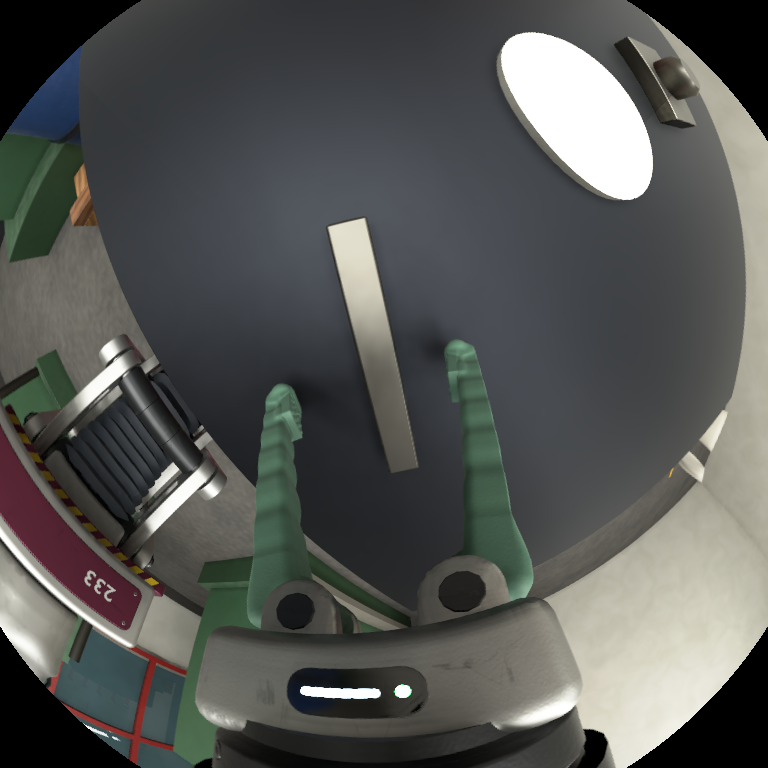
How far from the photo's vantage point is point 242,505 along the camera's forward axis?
1293mm

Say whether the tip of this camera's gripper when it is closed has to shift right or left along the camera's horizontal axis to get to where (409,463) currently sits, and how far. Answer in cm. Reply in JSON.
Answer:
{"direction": "right", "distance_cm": 2.9}

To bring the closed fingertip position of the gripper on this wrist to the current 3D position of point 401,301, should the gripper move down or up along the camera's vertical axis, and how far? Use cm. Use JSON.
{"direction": "up", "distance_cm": 5.0}

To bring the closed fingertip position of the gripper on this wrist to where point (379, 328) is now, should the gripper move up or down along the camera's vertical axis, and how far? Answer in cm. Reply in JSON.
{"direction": "up", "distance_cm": 2.9}

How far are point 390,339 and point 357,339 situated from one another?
20 millimetres

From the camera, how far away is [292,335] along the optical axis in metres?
0.17

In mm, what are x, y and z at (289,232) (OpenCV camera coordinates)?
(-60, -96, 148)

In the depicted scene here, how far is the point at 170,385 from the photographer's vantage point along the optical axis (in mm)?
407

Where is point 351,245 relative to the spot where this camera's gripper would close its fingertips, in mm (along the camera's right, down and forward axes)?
(-9, -74, -34)

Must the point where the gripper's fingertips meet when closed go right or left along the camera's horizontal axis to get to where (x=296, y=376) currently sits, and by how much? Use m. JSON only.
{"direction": "left", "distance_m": 0.053}

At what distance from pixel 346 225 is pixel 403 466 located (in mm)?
170

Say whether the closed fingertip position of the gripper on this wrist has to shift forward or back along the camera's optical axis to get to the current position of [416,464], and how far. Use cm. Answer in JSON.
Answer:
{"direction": "forward", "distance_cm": 3.0}

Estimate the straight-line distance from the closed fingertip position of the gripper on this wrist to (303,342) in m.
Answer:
0.05

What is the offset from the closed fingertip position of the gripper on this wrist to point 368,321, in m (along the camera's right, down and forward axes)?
(0.000, -0.033, -0.016)

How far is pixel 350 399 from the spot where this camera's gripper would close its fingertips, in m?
0.03

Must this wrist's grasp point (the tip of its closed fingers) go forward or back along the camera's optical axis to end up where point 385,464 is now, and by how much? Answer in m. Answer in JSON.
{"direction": "forward", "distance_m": 0.051}

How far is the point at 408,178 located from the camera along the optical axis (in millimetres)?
138

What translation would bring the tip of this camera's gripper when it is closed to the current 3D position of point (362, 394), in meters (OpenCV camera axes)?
(-0.006, 0.011, 0.023)

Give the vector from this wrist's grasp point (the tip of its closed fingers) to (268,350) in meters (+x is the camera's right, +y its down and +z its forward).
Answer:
(-0.071, -0.020, 0.005)

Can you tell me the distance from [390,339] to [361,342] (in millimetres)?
17
